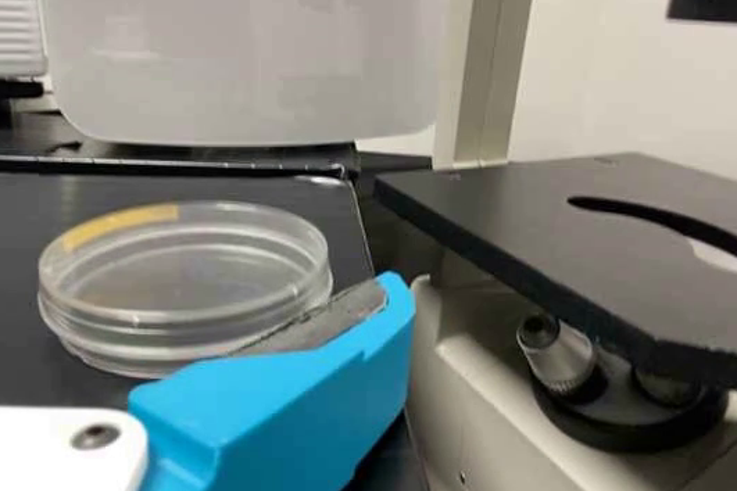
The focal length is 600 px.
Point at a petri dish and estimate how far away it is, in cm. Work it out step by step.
Location: (156, 289)
Edge pixels: (49, 325), (318, 230)
Size in the image = √((318 - 49)² + (325 - 230)²) = 285 px
Physical size ≈ 10.2 cm
Depth = focal length × physical size / size in the image = 600 × 10.2 / 285 = 21.5 cm
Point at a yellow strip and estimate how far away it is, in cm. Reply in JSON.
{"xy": [163, 210], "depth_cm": 25.7}
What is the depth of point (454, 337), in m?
0.317
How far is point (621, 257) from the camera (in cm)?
21.2
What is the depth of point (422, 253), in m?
0.328
